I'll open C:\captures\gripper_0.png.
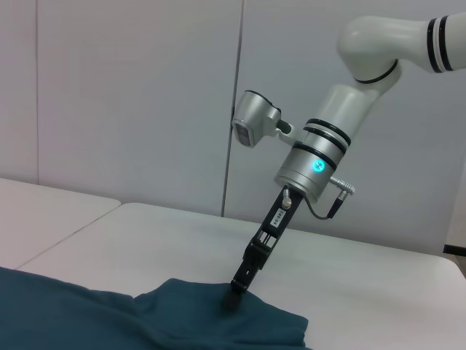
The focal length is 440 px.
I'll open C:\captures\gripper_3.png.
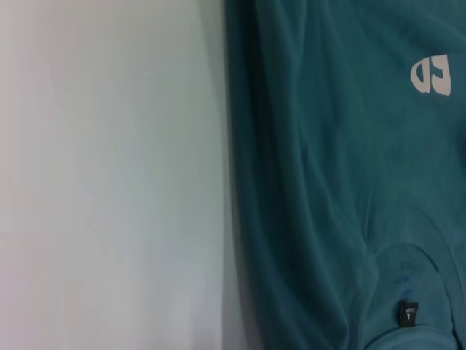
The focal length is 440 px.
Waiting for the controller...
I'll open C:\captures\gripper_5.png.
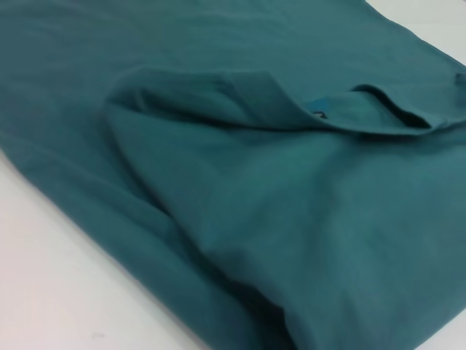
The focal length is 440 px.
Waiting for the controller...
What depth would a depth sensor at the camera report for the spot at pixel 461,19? 72.1 centimeters
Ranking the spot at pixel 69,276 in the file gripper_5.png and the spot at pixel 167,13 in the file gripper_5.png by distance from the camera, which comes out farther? the spot at pixel 167,13 in the file gripper_5.png
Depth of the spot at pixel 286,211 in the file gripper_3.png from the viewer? 19.6 centimeters
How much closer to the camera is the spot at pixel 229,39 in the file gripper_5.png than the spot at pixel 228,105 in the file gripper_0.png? 32.9 centimeters
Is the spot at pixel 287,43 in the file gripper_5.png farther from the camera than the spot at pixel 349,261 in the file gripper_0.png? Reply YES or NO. NO
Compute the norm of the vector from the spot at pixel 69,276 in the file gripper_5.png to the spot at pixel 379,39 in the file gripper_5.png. 48.3 centimeters
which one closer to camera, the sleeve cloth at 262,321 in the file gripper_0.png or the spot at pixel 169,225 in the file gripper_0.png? the sleeve cloth at 262,321 in the file gripper_0.png
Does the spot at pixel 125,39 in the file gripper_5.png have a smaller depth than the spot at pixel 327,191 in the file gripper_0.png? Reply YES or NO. YES
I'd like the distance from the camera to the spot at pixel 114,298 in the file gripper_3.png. 14.5 centimeters
